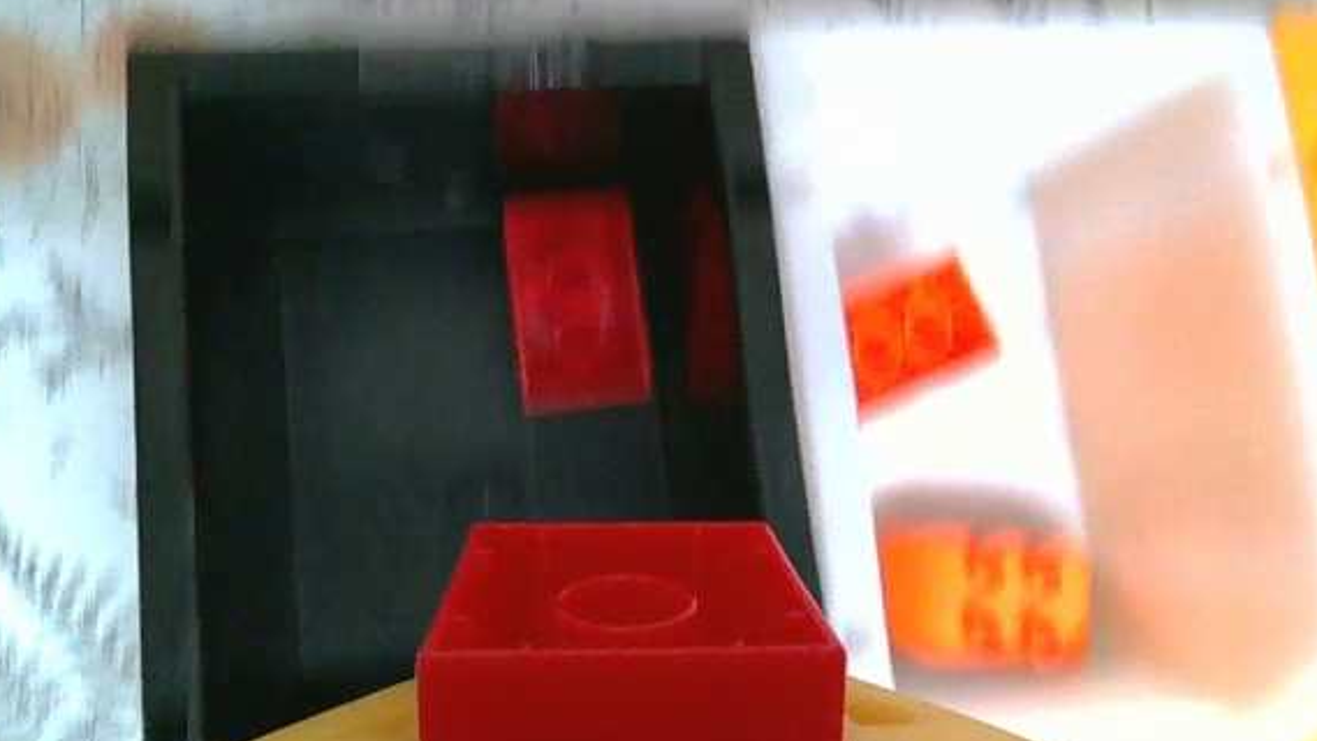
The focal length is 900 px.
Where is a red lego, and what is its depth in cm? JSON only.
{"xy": [633, 686], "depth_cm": 6.1}
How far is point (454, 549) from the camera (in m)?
0.232
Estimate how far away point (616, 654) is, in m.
0.061
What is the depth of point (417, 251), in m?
0.241
